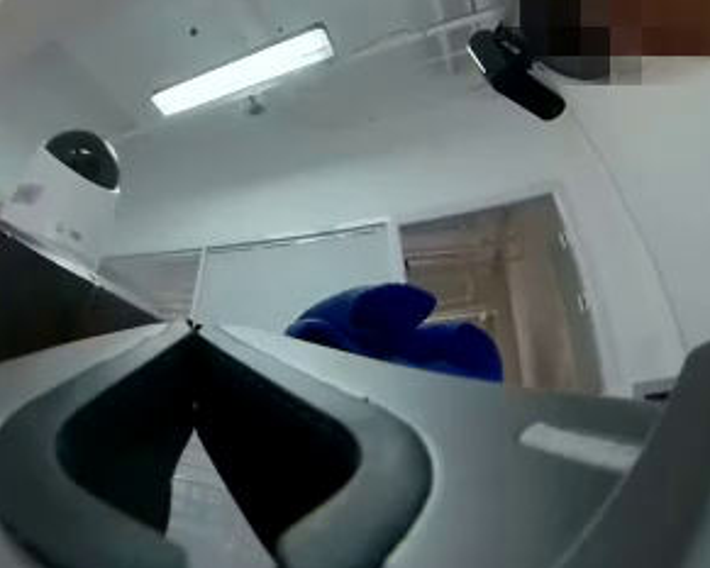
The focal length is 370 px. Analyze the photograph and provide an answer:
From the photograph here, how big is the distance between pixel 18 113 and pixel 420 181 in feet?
10.81

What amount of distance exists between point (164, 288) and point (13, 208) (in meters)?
2.70

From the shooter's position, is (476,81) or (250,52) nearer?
(250,52)

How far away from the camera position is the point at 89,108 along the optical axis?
2.59 meters

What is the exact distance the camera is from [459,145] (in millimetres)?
2630

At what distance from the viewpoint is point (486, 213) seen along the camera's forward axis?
2.44 meters

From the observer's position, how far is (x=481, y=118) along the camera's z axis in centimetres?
267.2

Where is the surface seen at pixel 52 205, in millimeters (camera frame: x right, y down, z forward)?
(-176, -35, 167)

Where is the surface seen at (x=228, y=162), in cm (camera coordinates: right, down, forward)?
(-104.4, -101.7, 292.8)

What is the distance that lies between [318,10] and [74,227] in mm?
2844

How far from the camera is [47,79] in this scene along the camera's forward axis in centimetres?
210.1

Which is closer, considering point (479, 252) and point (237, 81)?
point (237, 81)

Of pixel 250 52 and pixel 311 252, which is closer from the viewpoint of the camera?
pixel 250 52

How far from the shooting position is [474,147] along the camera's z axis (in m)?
2.60

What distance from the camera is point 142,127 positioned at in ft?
7.42

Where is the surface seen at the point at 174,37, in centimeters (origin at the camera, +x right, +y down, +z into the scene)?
(-134.2, -195.6, 225.4)

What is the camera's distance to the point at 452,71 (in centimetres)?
281.9

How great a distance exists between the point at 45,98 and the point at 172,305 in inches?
87.43

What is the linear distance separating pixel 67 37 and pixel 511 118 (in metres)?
3.71

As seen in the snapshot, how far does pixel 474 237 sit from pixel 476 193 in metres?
0.33

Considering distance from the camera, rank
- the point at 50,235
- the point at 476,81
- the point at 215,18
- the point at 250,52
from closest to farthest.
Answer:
the point at 50,235
the point at 250,52
the point at 215,18
the point at 476,81

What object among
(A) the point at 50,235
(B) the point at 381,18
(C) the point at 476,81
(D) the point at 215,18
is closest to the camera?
(A) the point at 50,235

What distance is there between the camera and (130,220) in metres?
2.83
